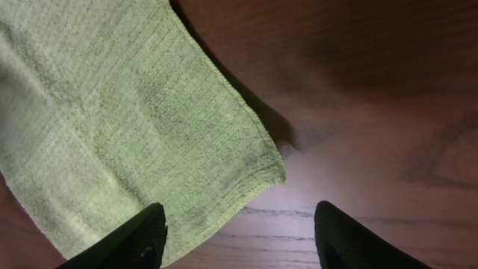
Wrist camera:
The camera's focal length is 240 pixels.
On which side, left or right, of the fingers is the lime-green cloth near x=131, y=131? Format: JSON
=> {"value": "left"}
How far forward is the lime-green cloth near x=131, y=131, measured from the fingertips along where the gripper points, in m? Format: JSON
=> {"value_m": 0.125}
